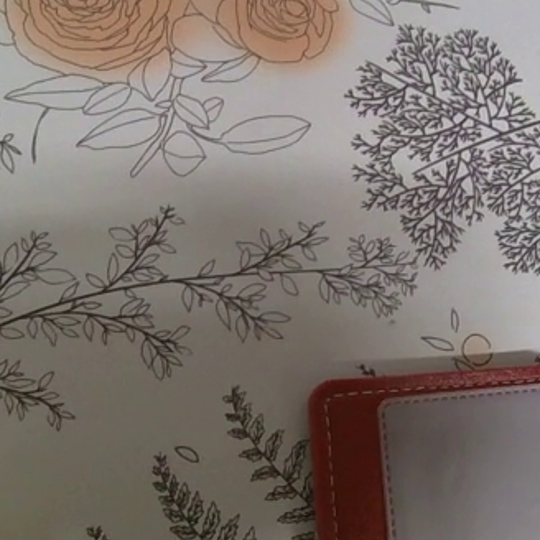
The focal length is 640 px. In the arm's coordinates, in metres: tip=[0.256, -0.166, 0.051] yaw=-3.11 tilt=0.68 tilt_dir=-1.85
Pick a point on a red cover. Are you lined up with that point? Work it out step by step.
Red cover: pixel (346, 430)
Where the gripper would land if lowered straight down: (246, 477)
Error right in the image ≈ 0.021 m
Error up in the image ≈ 0.008 m
Image right, in the arm's axes = (cos(yaw), sin(yaw)) = (cos(-3.11), sin(-3.11)) = (-1.000, -0.032)
Image up, in the arm's axes = (-sin(yaw), cos(yaw)) = (0.032, -1.000)
Move = error right · image right + error up · image up = 0.021 · (-1.000, -0.032) + 0.008 · (0.032, -1.000) = (-0.021, -0.009) m
New position = tip + move = (0.256, -0.166) + (-0.021, -0.009) = (0.235, -0.175) m
Distance to move = √((-0.021)² + (-0.009)²) = 0.023 m
Lined up (within 0.02 m)? 0.023 ≥ 0.02, so no
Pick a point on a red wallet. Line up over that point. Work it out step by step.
Red wallet: pixel (463, 483)
Where the gripper would land if lowered straight down: (246, 477)
Error right in the image ≈ 0.048 m
Error up in the image ≈ -0.004 m
Image right, in the arm's axes = (cos(yaw), sin(yaw)) = (cos(-3.11), sin(-3.11)) = (-1.000, -0.032)
Image up, in the arm's axes = (-sin(yaw), cos(yaw)) = (0.032, -1.000)
Move = error right · image right + error up · image up = 0.048 · (-1.000, -0.032) + (-0.004) · (0.032, -1.000) = (-0.048, 0.002) m
New position = tip + move = (0.256, -0.166) + (-0.048, 0.002) = (0.208, -0.164) m
Distance to move = √((-0.048)² + 0.002²) = 0.048 m
Lined up before moving (within 0.02 m)? 0.048 ≥ 0.02, so no
